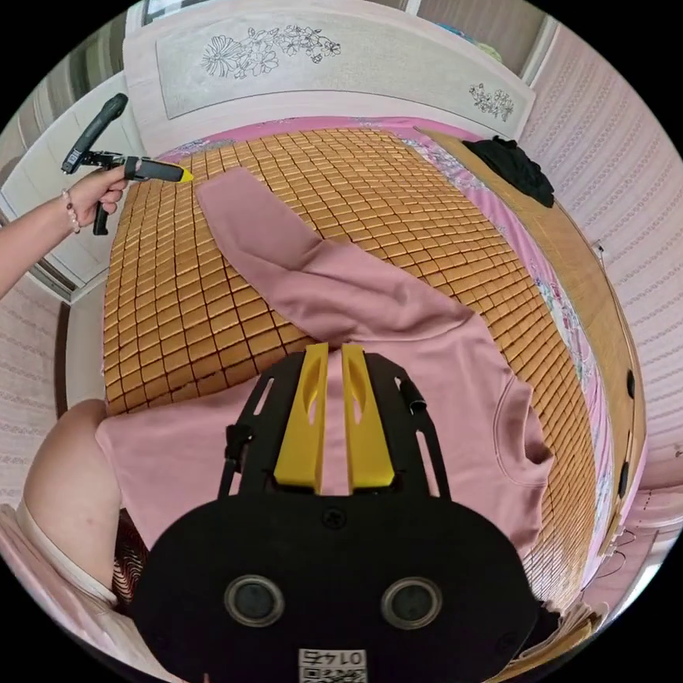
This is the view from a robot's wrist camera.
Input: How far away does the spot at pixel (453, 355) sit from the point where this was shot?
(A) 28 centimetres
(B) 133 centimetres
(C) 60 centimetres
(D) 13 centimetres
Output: A
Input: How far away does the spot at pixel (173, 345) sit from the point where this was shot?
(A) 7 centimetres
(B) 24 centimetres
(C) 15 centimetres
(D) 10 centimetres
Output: B
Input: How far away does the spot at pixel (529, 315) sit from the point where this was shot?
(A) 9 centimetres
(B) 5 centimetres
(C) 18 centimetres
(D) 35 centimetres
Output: D
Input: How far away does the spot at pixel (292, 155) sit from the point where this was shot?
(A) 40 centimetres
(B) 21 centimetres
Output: A
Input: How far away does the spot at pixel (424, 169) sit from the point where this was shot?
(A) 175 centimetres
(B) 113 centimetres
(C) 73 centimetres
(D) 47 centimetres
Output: D
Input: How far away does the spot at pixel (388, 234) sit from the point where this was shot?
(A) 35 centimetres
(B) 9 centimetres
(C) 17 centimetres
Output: A
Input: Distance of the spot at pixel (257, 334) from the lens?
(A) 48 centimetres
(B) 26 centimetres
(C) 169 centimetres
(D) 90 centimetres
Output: B
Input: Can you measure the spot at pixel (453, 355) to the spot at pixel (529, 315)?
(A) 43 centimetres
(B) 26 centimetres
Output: B
